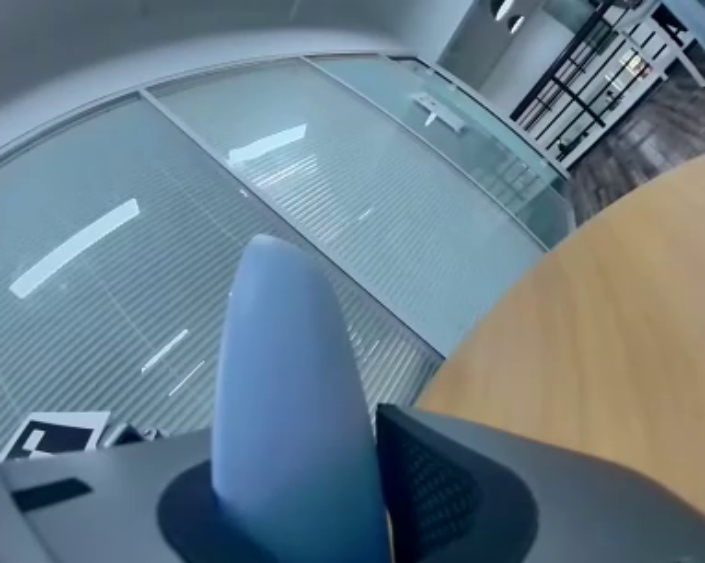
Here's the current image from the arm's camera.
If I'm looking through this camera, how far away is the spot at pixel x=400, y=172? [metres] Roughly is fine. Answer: 1.27 m from the camera.
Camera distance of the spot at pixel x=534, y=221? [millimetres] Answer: Close to 1606 mm.
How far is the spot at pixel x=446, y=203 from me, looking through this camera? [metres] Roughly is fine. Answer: Somewhere near 1.29 m.
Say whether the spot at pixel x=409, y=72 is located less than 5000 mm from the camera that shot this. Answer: Yes
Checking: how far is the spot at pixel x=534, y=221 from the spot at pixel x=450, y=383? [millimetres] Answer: Somewhere around 1507 mm.
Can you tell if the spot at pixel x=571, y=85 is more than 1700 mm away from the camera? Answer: Yes
